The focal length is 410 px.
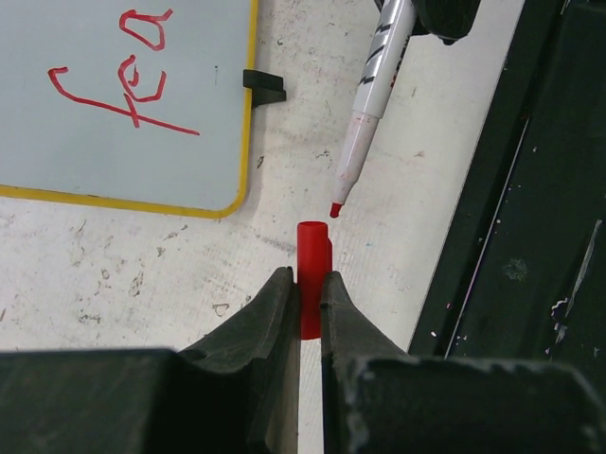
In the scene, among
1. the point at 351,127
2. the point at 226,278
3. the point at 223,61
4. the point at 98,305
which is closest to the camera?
the point at 351,127

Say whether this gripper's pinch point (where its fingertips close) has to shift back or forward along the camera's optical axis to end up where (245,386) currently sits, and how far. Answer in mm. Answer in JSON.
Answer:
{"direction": "back", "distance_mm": 97}

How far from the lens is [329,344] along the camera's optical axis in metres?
0.08

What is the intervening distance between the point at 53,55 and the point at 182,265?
0.17 m

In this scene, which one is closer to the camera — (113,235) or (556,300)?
(556,300)

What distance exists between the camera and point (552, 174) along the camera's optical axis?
27.7cm

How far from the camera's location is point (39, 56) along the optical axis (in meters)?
0.24

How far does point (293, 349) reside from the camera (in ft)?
0.34

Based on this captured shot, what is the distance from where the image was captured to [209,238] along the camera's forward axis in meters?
0.34

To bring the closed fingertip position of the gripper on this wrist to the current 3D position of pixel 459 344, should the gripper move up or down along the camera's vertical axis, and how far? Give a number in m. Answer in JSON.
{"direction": "down", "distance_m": 0.065}

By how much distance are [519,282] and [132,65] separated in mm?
296

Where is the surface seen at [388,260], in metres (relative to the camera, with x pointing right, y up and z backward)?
(0.064, -0.025, -0.301)

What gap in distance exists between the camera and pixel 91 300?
14.25 inches

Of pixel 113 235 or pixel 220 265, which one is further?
pixel 113 235

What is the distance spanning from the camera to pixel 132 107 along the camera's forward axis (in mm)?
267

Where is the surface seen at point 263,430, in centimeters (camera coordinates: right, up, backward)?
(-0.6, -3.3, -6.5)

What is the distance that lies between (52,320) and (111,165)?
0.19 meters

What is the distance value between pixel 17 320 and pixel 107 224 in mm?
124

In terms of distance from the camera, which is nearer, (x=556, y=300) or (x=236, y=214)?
(x=556, y=300)

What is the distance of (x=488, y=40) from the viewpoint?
29.9cm

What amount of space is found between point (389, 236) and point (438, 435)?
27.9 cm

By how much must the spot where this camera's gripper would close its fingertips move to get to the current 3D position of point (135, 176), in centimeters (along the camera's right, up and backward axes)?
(-10.9, 5.1, -11.7)

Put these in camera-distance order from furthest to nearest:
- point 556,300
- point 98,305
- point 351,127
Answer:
point 98,305, point 556,300, point 351,127

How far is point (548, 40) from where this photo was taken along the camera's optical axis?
0.953 feet

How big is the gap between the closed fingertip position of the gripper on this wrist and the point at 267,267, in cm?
17.8

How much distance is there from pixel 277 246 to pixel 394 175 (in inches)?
4.13

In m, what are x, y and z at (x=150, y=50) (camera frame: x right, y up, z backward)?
(-0.100, 0.116, -0.275)
